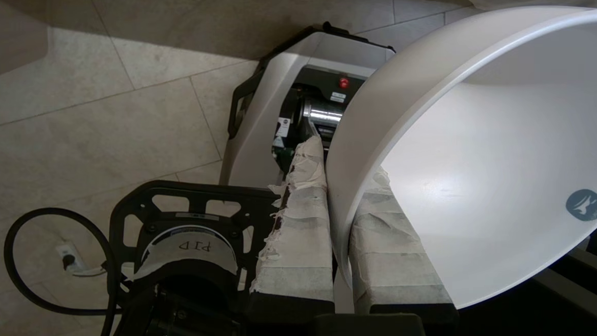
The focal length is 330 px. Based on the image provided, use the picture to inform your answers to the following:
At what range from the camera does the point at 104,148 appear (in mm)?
1188

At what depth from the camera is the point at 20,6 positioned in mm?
829

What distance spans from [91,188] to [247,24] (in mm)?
829

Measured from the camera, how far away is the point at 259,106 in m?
0.945

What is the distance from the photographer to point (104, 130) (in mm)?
1158

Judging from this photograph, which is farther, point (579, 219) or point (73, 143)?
point (73, 143)

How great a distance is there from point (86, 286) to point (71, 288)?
0.063m

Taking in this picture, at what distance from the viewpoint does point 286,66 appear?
89.6 cm

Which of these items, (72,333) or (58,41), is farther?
(72,333)

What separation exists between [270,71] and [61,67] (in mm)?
675

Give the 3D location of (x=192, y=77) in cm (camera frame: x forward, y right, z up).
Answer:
(111.5, -35.1, 30.1)

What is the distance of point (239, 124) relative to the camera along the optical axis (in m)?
1.021

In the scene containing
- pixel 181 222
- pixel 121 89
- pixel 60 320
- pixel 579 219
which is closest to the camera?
pixel 579 219

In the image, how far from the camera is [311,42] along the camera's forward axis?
0.882 meters

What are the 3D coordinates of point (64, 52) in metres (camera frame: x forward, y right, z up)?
(1.027, -0.710, 0.353)

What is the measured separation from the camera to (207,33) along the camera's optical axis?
3.471ft

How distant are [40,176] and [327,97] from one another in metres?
1.057
